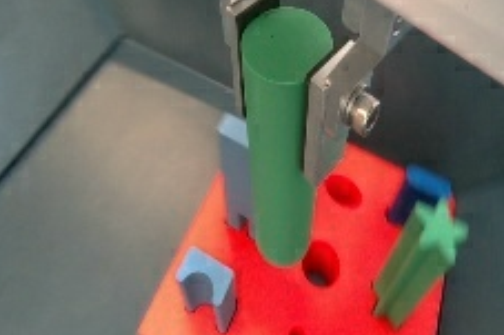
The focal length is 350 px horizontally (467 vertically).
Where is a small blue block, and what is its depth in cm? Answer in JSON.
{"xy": [200, 278], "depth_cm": 26.9}
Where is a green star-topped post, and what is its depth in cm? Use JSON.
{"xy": [429, 242], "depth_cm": 22.0}
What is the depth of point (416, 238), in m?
0.238
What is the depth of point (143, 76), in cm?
48.4
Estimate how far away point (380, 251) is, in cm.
33.1
